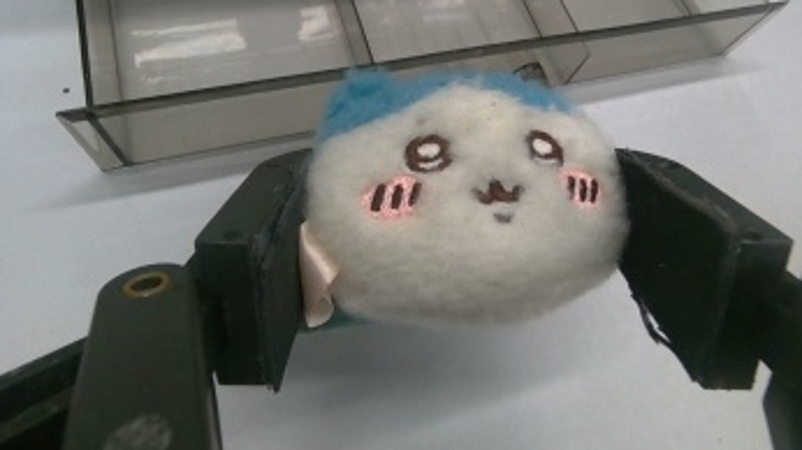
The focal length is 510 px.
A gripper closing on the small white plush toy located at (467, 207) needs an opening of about 52 mm.
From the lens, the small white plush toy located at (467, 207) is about 73 mm away.
